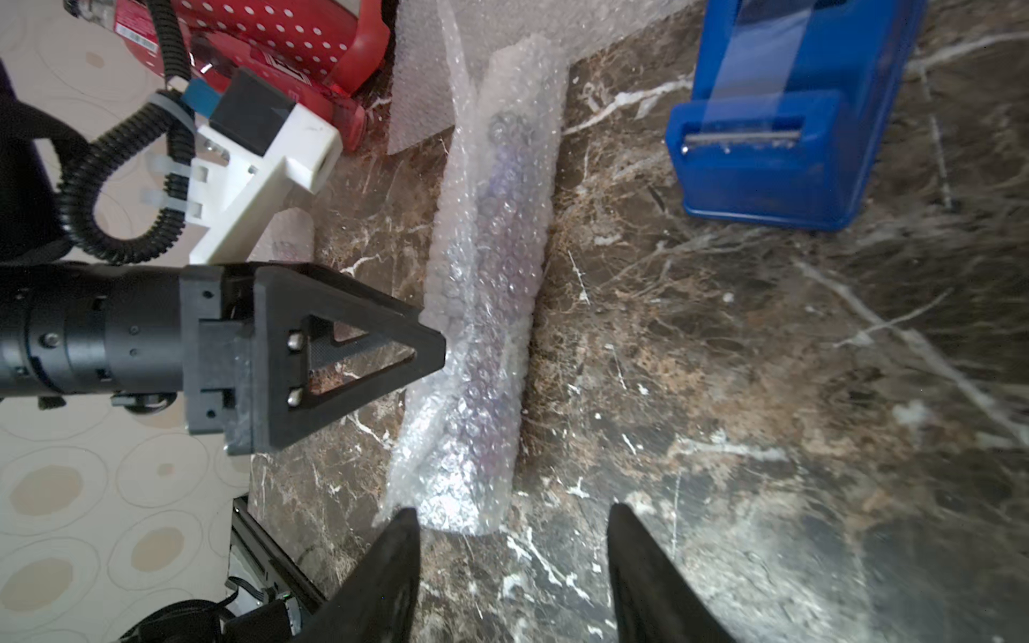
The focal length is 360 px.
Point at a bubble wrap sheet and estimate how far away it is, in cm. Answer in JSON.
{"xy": [452, 465], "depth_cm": 19.7}
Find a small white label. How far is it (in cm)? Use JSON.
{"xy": [123, 30], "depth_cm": 27.4}
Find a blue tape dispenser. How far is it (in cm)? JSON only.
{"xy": [773, 137], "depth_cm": 10.4}
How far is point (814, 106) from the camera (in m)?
0.097
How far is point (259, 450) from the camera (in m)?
0.138
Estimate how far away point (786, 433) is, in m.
0.146
